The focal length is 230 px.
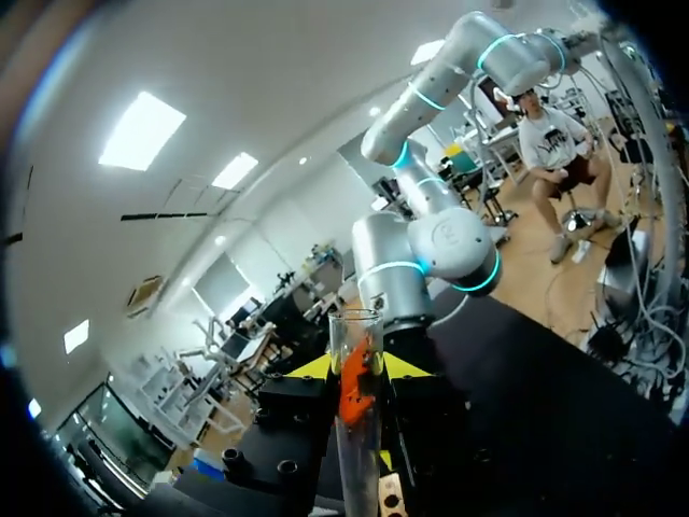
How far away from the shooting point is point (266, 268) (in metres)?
5.166

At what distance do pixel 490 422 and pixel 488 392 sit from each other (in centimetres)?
6.3

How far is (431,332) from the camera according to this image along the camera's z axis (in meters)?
0.578

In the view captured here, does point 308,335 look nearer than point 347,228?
Yes

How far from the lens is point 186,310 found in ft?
15.185

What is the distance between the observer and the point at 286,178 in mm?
4247

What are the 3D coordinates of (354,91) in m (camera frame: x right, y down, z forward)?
(-0.024, -2.770, 2.756)

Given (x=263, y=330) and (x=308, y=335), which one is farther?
(x=263, y=330)

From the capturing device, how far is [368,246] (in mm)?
334

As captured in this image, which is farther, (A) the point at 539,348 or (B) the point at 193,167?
(B) the point at 193,167

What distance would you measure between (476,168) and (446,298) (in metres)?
2.040

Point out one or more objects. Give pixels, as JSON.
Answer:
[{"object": "clear test tube", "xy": [355, 431]}]

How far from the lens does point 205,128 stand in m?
1.446

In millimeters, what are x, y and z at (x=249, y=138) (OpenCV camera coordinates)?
(-1276, -1567, 2187)

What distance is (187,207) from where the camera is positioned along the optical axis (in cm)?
231.4

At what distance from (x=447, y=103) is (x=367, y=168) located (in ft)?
16.439

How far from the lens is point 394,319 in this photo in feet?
0.903

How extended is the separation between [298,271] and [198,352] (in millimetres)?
3168
